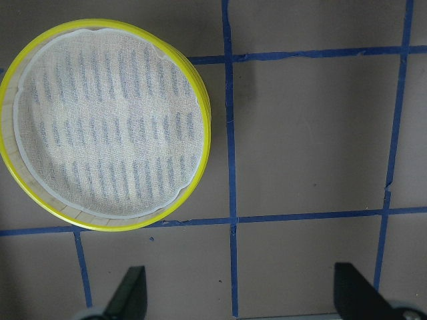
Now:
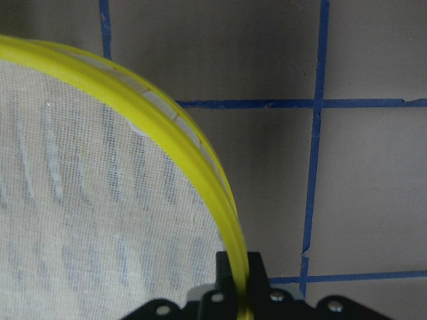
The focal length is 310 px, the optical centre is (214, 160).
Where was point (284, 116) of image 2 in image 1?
[375, 62]
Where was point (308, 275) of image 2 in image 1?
[390, 207]
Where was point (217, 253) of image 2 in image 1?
moved
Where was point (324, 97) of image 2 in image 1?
[410, 44]
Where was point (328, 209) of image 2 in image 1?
[410, 146]
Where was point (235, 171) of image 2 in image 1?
[330, 114]
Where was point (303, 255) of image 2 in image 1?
[387, 189]
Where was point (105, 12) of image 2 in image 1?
out of view
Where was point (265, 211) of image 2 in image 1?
[355, 149]
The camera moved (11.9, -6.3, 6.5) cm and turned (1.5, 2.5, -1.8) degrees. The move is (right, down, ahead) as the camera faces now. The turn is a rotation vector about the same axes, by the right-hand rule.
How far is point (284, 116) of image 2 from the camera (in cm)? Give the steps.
Same point in image 1: (375, 62)
Lens distortion: small
With the camera's turn undone = (375, 62) rotated by (-1.5, -2.5, 1.8) degrees = (360, 78)
Parallax in x = 360 - 284 = 76 px
Pixels from centre = 360 - 214 = 146 px
Depth = (focal length * move right - pixels from centre * move ahead) / parallax = (310 * 11.9 - 146 * 6.5) / 76 = (3689 - 949) / 76 = 2740 / 76 = 36.1 cm
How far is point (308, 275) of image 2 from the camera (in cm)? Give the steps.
Same point in image 1: (390, 207)
Lens distortion: small
With the camera's turn undone = (390, 207) rotated by (-1.5, -2.5, 1.8) degrees = (372, 219)
Parallax in x = 372 - 308 = 64 px
Pixels from centre = 372 - 214 = 158 px
Depth = (focal length * move right - pixels from centre * move ahead) / parallax = (310 * 11.9 - 158 * 6.5) / 64 = (3689 - 1027) / 64 = 2662 / 64 = 41.6 cm
